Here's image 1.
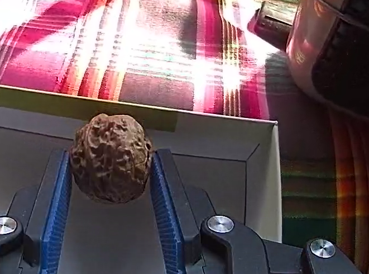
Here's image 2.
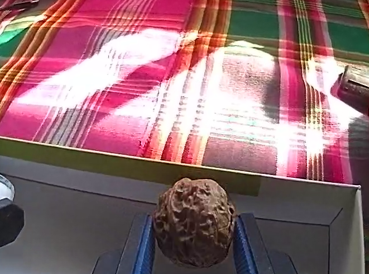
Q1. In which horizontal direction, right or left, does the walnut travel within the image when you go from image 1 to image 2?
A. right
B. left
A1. A

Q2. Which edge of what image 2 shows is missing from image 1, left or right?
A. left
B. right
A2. A

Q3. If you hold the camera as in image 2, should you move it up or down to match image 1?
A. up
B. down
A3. B

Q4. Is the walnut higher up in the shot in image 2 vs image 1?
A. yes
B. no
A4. B

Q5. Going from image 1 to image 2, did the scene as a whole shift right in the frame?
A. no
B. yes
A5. B

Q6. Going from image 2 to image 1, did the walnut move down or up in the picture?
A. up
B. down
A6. A

